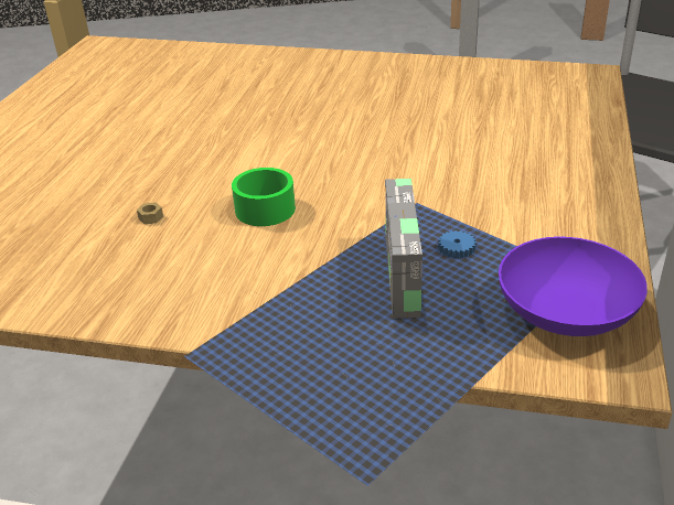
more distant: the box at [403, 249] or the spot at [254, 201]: the spot at [254, 201]
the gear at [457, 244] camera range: 111cm
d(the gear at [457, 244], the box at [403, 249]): 18cm
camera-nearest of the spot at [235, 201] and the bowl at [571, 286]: the bowl at [571, 286]
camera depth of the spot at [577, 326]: 90cm
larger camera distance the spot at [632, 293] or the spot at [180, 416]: the spot at [180, 416]
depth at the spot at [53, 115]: 152cm
